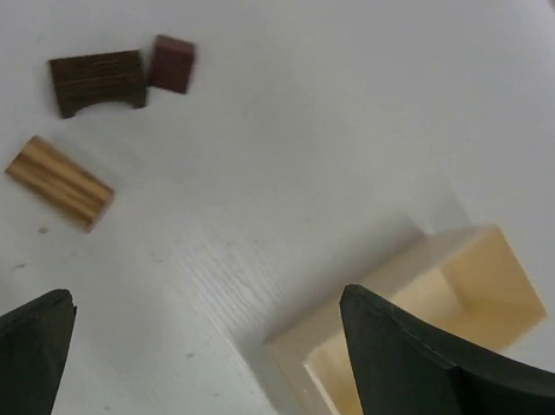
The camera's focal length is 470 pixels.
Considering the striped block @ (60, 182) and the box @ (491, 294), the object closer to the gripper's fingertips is the striped block.
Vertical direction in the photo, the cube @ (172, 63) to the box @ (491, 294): down.
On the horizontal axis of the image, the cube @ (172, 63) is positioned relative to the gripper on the left.
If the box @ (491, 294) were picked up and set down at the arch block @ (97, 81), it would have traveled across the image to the left.
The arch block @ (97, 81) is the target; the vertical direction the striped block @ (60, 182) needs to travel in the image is up.
